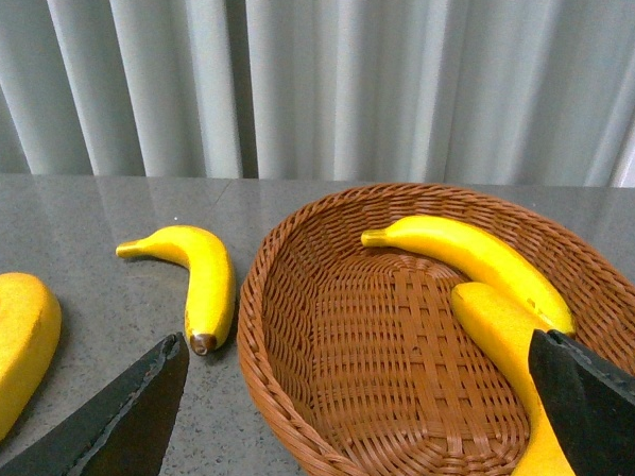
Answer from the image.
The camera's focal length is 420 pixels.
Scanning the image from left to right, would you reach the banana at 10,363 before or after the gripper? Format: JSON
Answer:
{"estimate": "before"}
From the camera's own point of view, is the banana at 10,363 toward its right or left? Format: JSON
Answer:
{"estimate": "left"}
